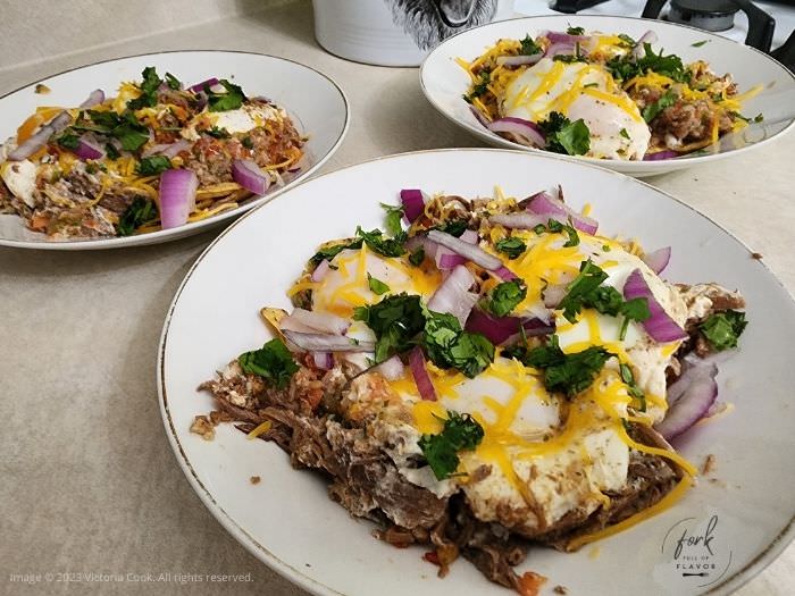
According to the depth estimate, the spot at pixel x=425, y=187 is 47.5 cm from the camera.
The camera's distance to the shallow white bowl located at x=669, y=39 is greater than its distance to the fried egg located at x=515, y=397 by 30.4 cm.
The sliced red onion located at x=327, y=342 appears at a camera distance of 37.7 cm.
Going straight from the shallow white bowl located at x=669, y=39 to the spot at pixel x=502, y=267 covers 34.0 cm.
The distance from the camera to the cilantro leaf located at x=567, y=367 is 34.7 cm.
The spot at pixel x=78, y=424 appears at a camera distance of 39.4 cm.
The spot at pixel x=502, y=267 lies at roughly 39.4 cm from the camera.
